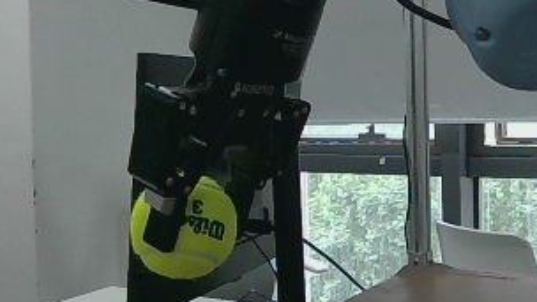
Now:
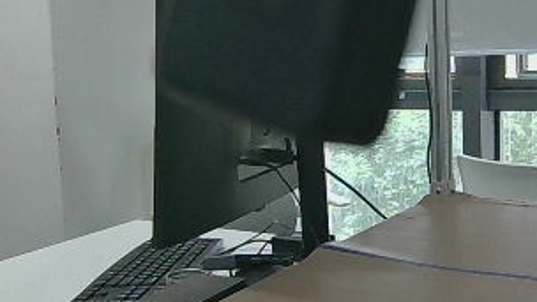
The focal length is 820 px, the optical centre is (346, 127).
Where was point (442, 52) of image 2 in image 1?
[420, 121]
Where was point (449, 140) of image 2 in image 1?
[427, 209]
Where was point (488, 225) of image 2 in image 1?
[465, 298]
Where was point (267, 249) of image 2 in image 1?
out of view
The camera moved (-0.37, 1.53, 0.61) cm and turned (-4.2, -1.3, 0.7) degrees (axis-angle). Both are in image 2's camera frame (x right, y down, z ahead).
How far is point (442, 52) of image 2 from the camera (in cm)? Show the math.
Match in image 1: (420, 121)
Lens distortion: small
With the camera's turn undone = (420, 121) rotated by (4.2, 1.3, -0.7) degrees = (439, 60)
Parallax in y = 60 - 52 = 8 px, too small to triangulate
Depth by eye ≈ 136.2 cm
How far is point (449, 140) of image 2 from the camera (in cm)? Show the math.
Match in image 1: (427, 209)
Lens distortion: small
With the camera's turn undone = (427, 209) rotated by (4.2, 1.3, -0.7) degrees = (446, 148)
Parallax in y = 148 - 140 = 8 px, too small to triangulate
Depth by eye ≈ 138.8 cm
